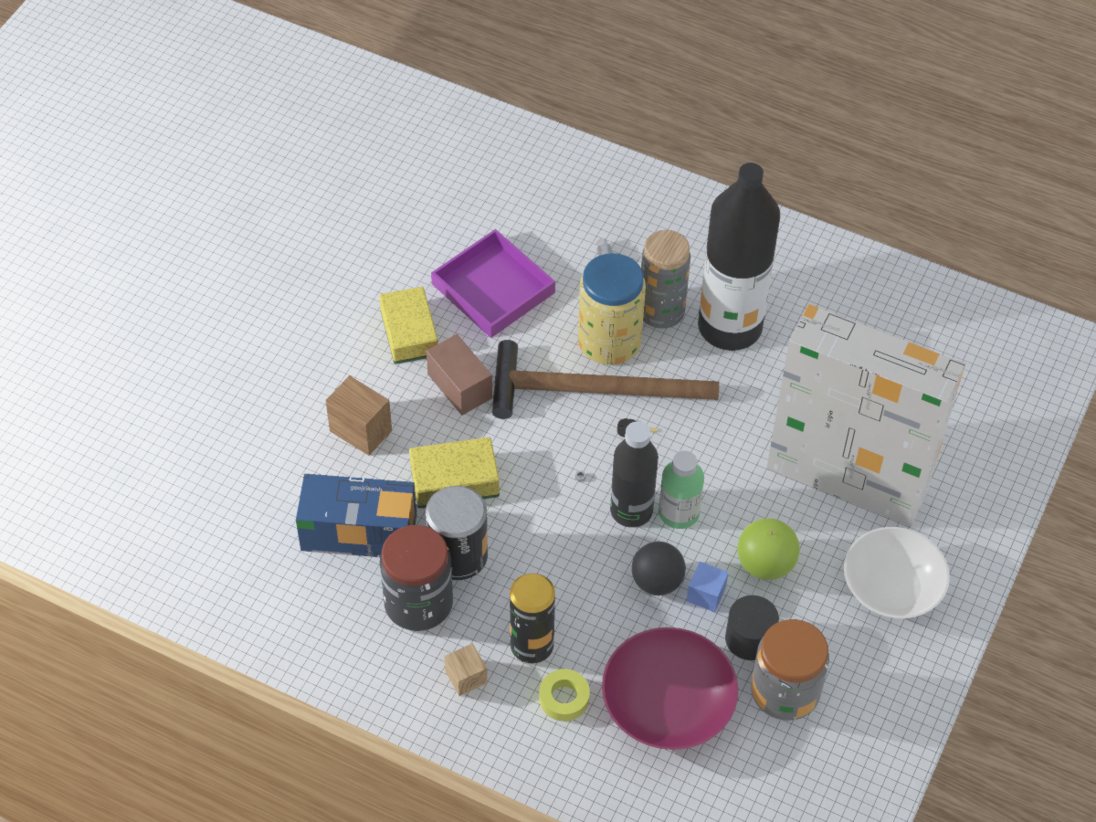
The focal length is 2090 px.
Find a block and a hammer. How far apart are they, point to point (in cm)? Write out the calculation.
Block: pixel (707, 586), depth ~ 255.0 cm
Hammer: pixel (584, 383), depth ~ 274.0 cm
Difference across the image ~ 29.0 cm
Depth difference = 274.0 - 255.0 = 19.0 cm
Distance = sqrt(difference across the image**2 + depth difference**2) = sqrt(29.0**2 + 19.0**2) = 34.7 cm
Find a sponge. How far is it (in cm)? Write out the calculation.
Location: (407, 324)
Edge pixels: (400, 291), (417, 359)
Size in the image = sqrt((417 - 400)**2 + (359 - 291)**2) = 70 px
Real size ~ 9.9 cm
Depth = focal length * real size / size in the image = 2090 * 9.9 / 70 = 295.6 cm
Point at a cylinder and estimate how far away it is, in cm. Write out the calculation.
Location: (749, 625)
Edge pixels: (731, 652), (764, 598)
Size in the image = sqrt((764 - 731)**2 + (652 - 598)**2) = 63 px
Real size ~ 7.6 cm
Depth = focal length * real size / size in the image = 2090 * 7.6 / 63 = 252.1 cm
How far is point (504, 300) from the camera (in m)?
2.842
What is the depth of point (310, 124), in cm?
302.5
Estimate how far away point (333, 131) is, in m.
3.018
